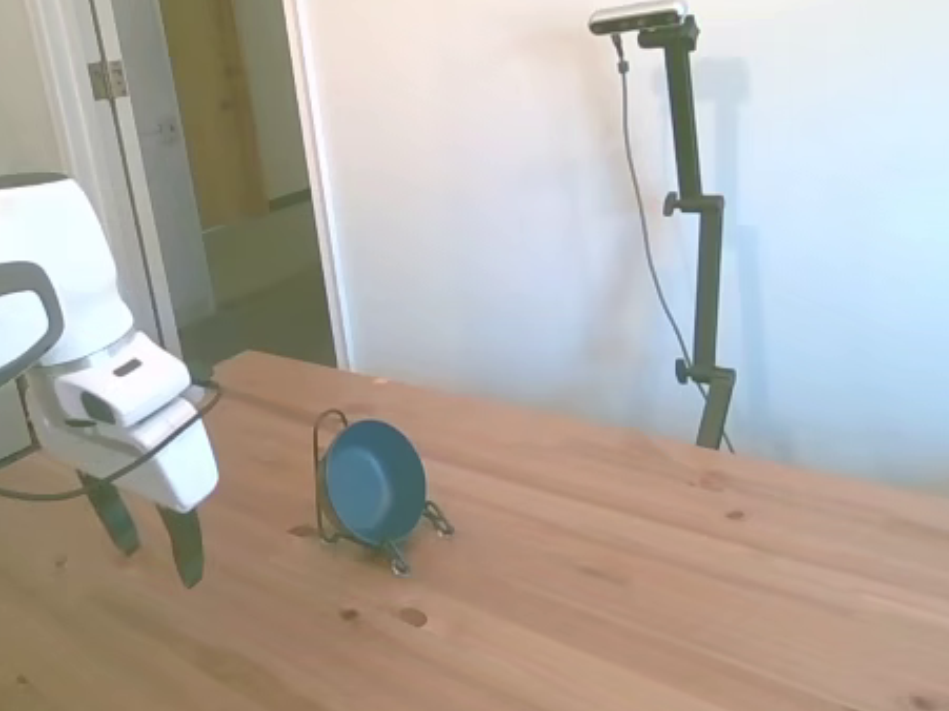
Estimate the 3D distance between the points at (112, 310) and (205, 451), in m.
0.124
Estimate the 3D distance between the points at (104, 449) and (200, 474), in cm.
9.2
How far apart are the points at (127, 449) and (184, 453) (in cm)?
5.7
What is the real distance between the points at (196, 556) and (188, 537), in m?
0.024
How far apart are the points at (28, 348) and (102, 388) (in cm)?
6.4
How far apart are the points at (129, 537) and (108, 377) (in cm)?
21.0
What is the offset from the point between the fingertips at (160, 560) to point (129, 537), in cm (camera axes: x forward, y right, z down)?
2.1, -3.3, -1.3
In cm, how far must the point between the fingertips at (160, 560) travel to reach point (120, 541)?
4.3
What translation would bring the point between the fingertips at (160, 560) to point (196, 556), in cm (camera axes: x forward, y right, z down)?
-3.5, 3.8, -1.6
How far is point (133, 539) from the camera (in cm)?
73.1
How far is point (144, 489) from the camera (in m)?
0.627
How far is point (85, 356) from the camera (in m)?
0.595
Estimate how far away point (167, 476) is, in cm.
58.8
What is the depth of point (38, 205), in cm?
56.3
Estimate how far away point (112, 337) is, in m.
0.607
